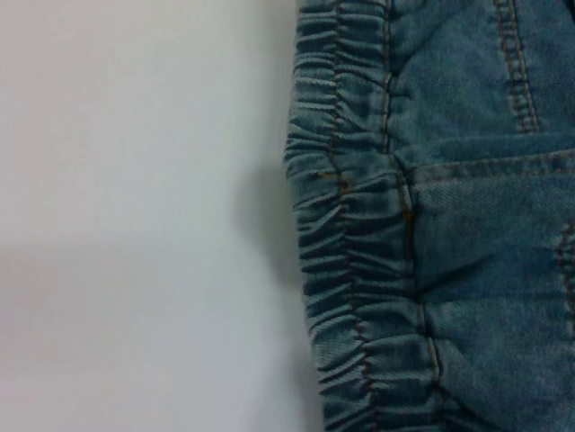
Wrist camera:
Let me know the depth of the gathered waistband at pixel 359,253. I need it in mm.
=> Roughly 205mm from the viewpoint.
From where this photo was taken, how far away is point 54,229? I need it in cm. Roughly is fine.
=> Looks like 22cm.
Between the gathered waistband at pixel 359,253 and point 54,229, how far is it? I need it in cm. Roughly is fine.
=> Around 12cm, point to point.
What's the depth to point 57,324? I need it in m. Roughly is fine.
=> 0.21m or so.
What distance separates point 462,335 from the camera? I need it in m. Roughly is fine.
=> Around 0.20m.
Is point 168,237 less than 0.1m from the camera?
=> no
